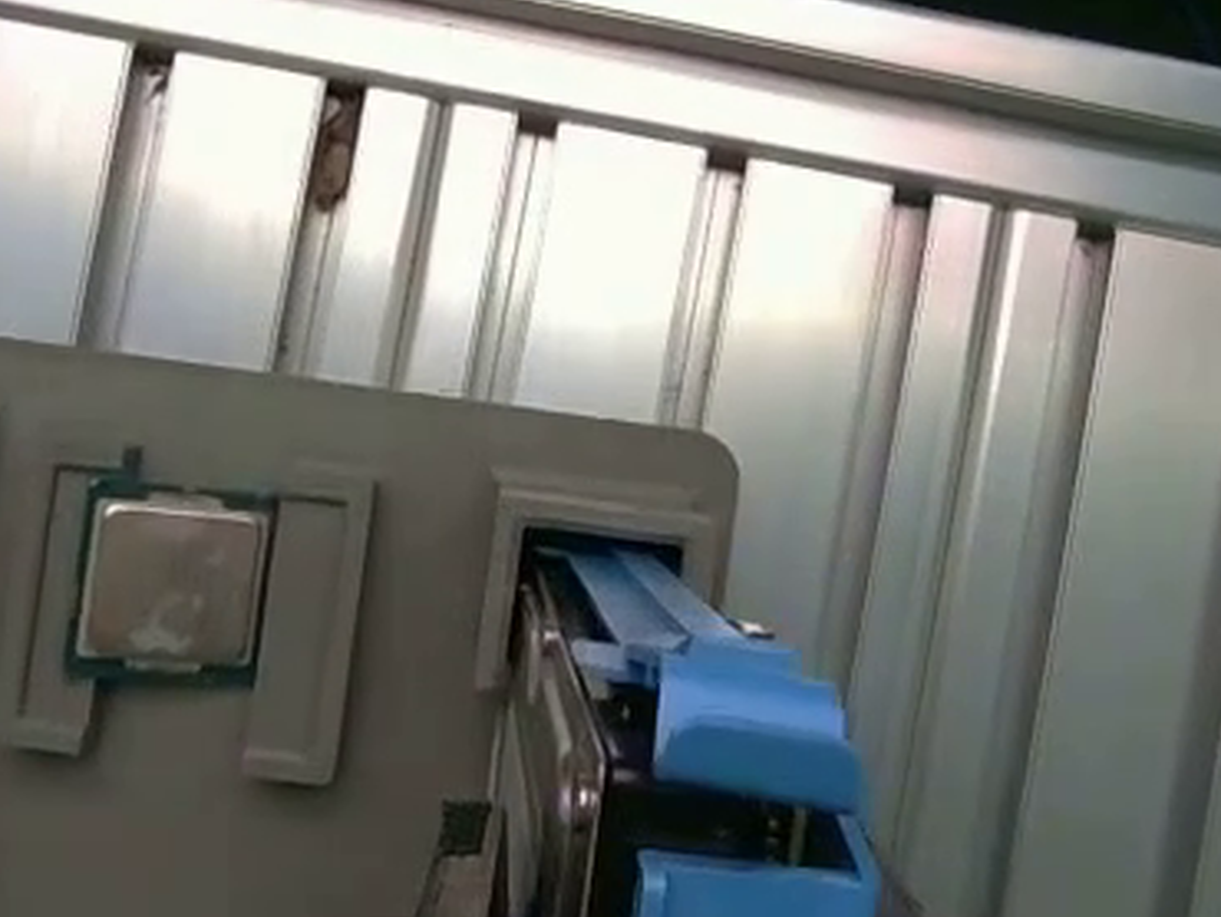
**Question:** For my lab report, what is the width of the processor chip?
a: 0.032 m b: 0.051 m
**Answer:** a

